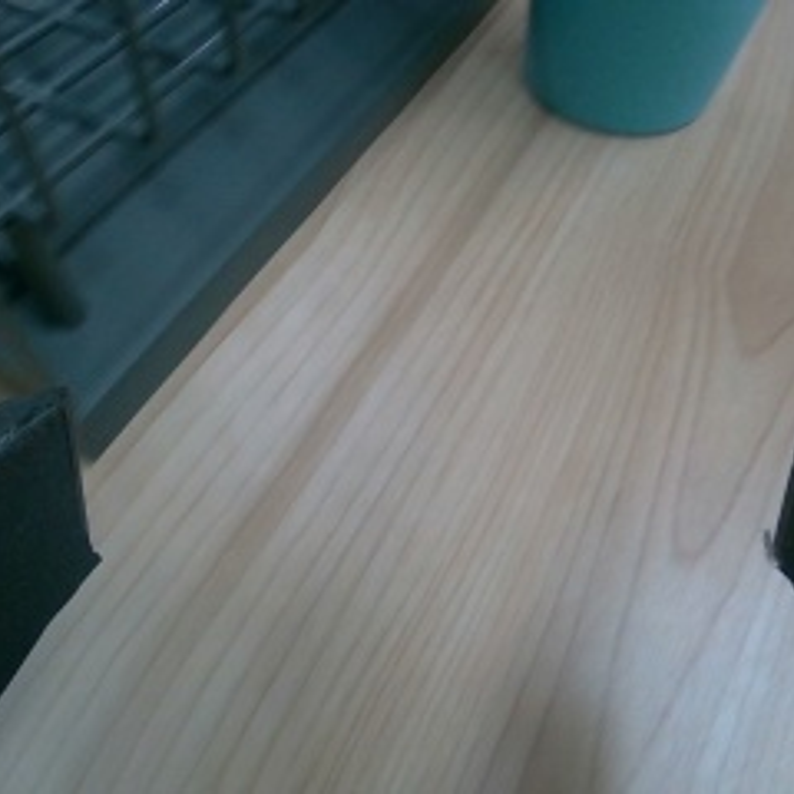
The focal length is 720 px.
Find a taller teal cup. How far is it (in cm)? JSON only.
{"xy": [630, 57], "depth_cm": 19.5}
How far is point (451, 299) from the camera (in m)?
0.180
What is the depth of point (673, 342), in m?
0.172
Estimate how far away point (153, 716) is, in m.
0.125
